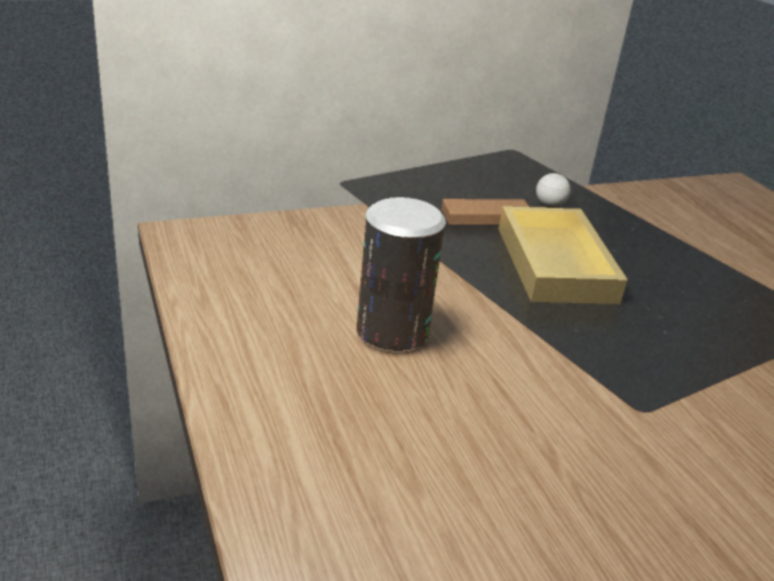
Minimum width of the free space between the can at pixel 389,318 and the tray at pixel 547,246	12.3 centimeters
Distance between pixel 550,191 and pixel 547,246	10.9 centimeters
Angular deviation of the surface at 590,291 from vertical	0 deg
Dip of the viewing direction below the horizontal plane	31 deg
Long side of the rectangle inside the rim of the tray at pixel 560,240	13.7 centimeters
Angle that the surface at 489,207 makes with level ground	2 deg
